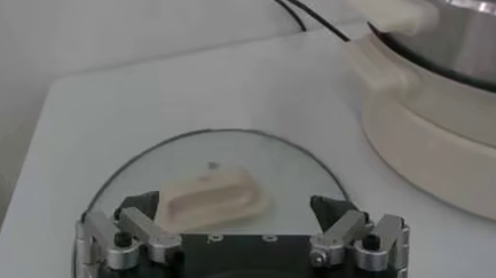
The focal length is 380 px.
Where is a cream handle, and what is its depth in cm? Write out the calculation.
Position in the image: (213, 193)
Opposite edges: (204, 175), (215, 223)
Size in pixels = √((215 - 204)² + (223 - 175)²) = 49 px
Actual size ≈ 4.8 cm
Distance from the camera = focal length · actual size / size in pixels = 380 · 4.8 / 49 = 37.2 cm
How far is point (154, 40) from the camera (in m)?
0.643
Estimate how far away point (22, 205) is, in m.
0.432
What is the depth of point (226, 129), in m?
0.488
